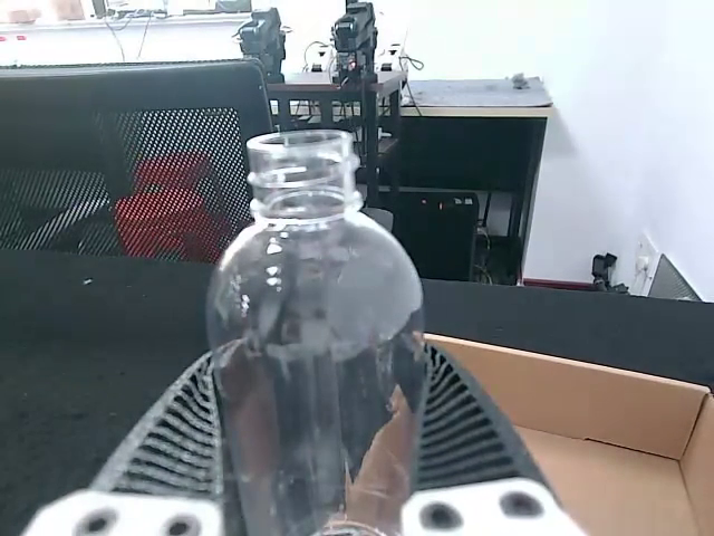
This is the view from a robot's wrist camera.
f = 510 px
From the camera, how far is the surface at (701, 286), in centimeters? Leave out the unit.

100.5

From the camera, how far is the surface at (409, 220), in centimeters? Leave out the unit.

159.3

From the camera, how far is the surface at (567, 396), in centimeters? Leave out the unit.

27.4

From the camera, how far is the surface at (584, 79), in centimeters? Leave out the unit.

147.7

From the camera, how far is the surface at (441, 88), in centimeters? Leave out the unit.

160.2

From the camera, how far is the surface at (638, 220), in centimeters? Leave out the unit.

133.1

